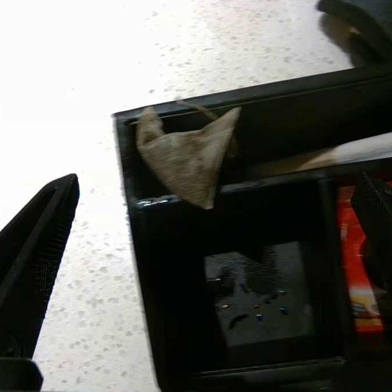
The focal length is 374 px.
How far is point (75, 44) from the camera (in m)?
0.270
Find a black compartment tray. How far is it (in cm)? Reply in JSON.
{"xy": [141, 252], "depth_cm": 15.4}
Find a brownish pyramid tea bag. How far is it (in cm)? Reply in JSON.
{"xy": [187, 157], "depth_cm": 13.9}
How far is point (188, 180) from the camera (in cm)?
14.0
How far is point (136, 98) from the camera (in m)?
0.255
